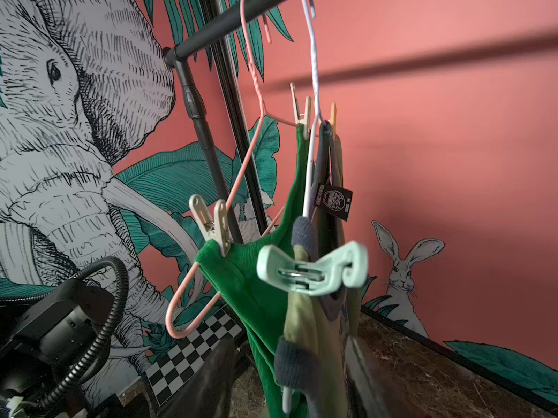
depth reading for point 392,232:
22.8 inches
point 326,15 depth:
19.5 inches
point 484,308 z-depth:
19.3 inches
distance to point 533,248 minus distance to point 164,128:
-9.8 inches
